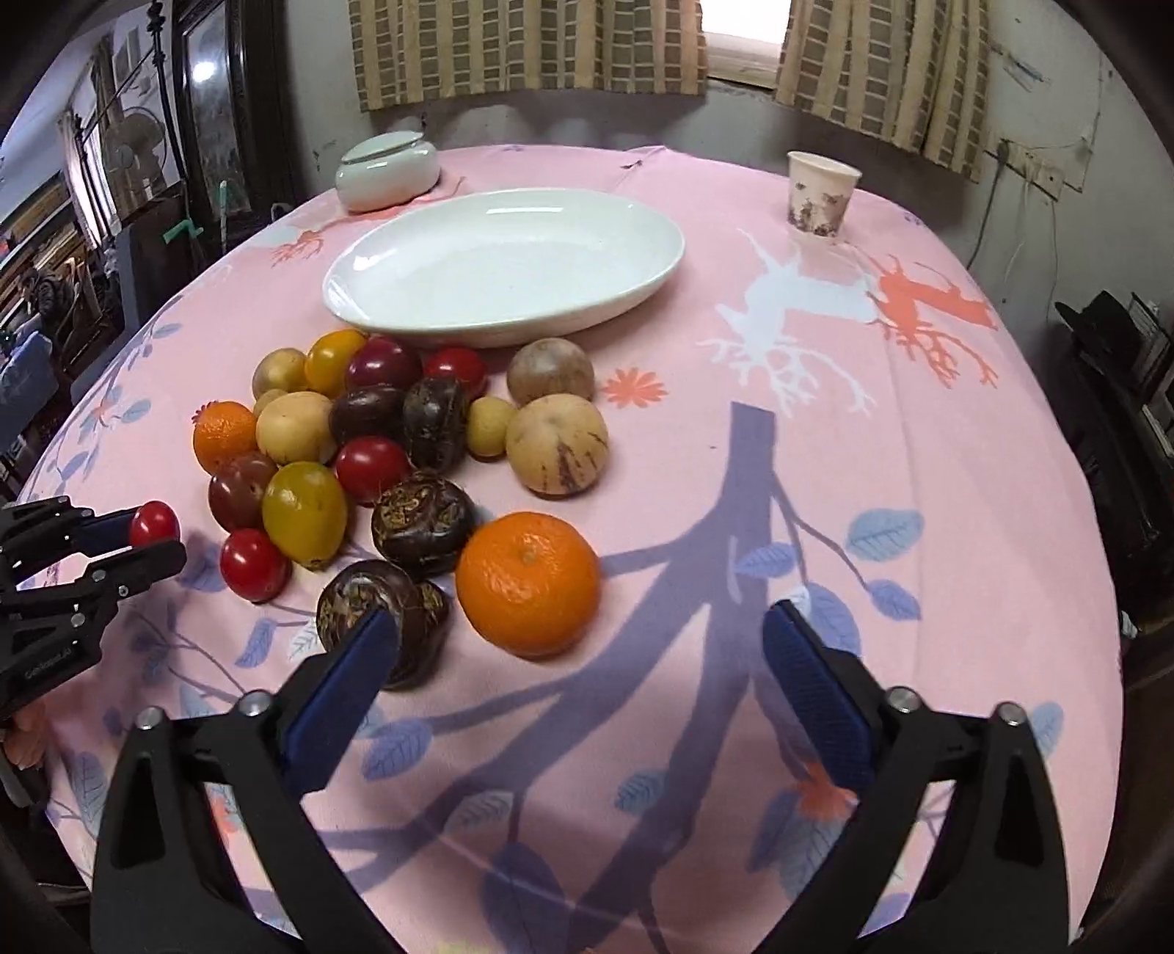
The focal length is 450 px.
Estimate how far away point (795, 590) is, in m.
0.158
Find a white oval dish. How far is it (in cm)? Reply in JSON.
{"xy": [515, 266], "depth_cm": 30.2}
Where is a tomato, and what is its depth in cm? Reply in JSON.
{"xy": [254, 568], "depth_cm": 14.4}
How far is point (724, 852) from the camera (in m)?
0.101
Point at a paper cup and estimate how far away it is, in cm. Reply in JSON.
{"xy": [821, 183], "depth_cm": 29.9}
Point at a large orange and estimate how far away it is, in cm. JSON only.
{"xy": [527, 574], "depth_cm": 12.9}
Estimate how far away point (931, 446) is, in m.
0.191
